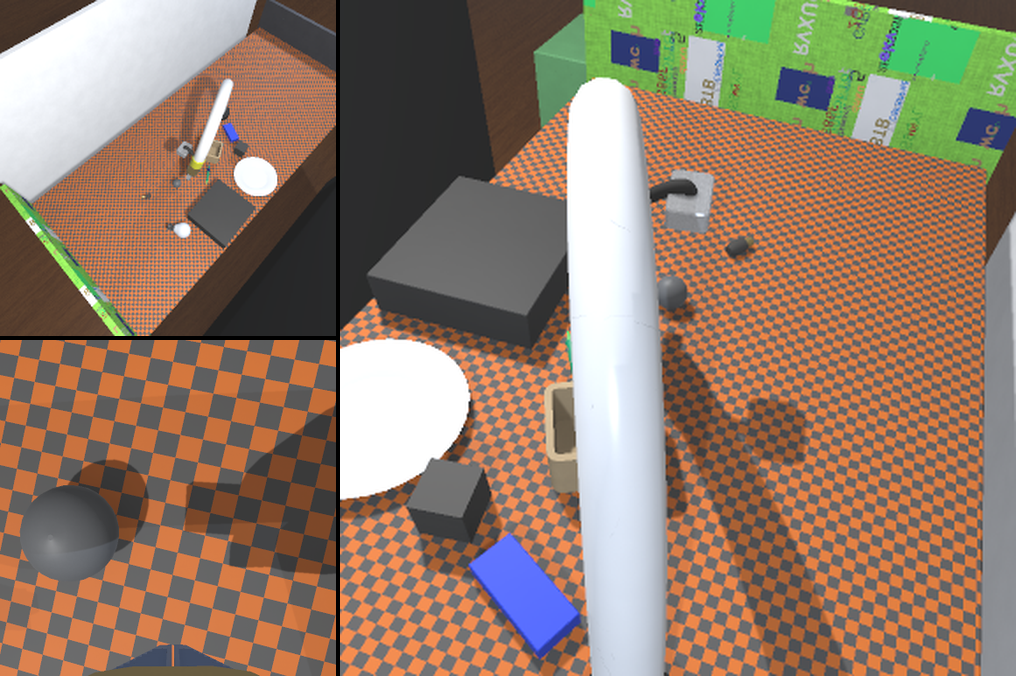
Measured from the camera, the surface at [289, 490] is 177 millimetres away.
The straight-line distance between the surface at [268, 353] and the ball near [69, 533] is 114 millimetres.
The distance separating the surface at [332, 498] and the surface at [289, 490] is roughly 18 millimetres.
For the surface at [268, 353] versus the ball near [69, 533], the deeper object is the surface at [268, 353].
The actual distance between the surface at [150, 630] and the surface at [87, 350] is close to 132 millimetres.
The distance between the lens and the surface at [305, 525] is 177 millimetres.
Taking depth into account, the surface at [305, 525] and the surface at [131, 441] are 86 millimetres apart.
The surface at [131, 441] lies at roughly 187 millimetres from the camera.
